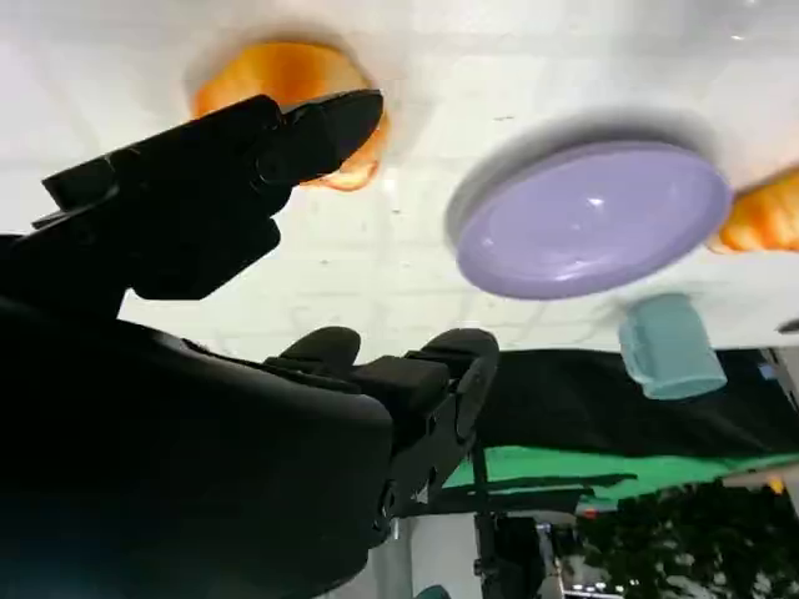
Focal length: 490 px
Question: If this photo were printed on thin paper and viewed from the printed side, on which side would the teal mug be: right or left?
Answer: right

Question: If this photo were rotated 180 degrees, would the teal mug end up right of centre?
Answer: no

